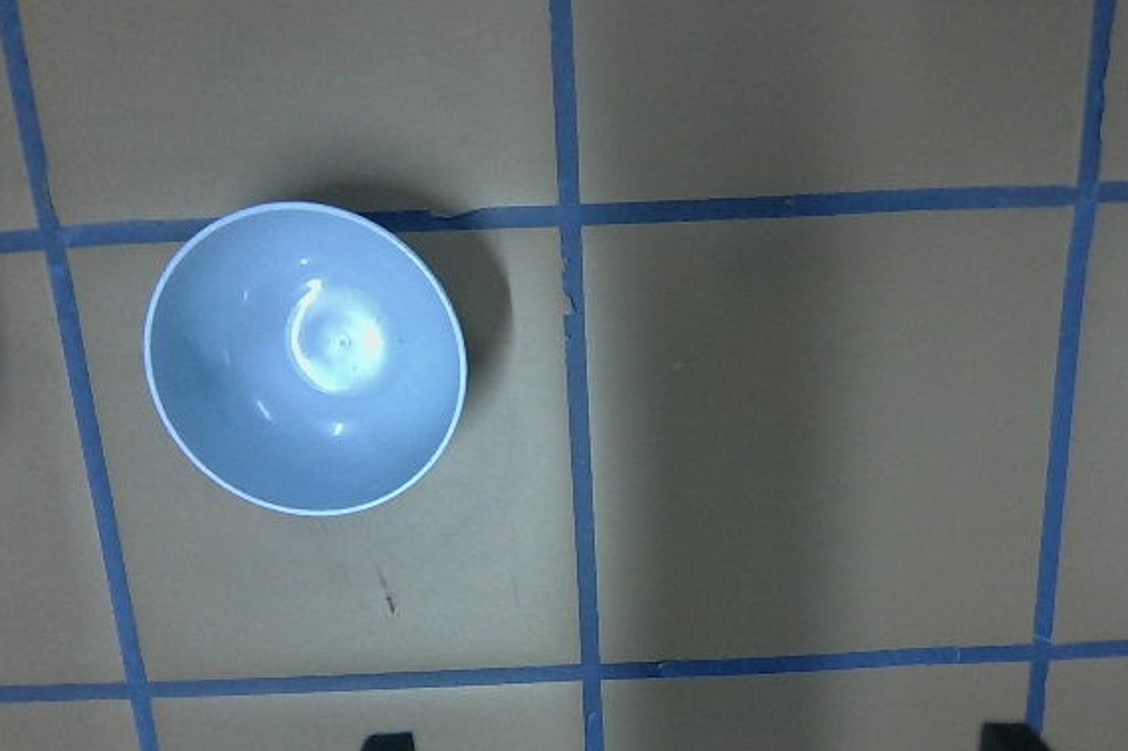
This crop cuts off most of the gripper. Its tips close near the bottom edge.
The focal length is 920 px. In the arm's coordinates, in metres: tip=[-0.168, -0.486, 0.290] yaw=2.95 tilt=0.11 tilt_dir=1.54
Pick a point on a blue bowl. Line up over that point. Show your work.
Blue bowl: at (304, 345)
Spot straight below the gripper: (637, 401)
Offset right in the picture ≈ -0.159 m
Offset up in the picture ≈ 0.032 m
Picture right, in the arm's axes = (cos(yaw), sin(yaw)) = (cos(2.95), sin(2.95)) = (-0.982, 0.190)
Picture up, in the arm's axes = (-sin(yaw), cos(yaw)) = (-0.190, -0.982)
Move = offset right × picture right + offset up × picture up = -0.159 × (-0.982, 0.190) + 0.032 × (-0.190, -0.982) = (0.150, -0.062) m
New position = tip + move = (-0.168, -0.486) + (0.150, -0.062) = (-0.018, -0.548) m
Length of the move = √(0.150² + (-0.062)²) = 0.162 m
Lined up already (within 0.02 m)? 0.162 ≥ 0.02, so no
